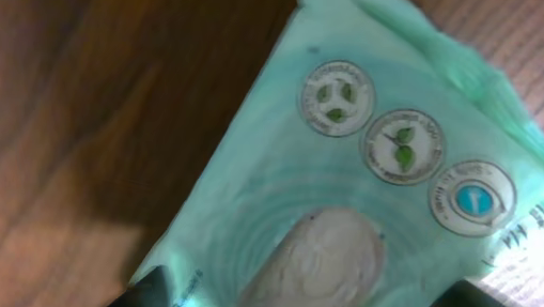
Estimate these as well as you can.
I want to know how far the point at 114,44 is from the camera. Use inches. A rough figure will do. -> 4 inches
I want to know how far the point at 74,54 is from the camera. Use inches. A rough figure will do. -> 4 inches
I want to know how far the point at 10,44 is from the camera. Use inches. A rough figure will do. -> 4 inches
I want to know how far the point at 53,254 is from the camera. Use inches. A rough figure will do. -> 5 inches
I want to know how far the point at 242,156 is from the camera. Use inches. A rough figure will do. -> 3 inches
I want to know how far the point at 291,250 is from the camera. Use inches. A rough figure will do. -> 3 inches
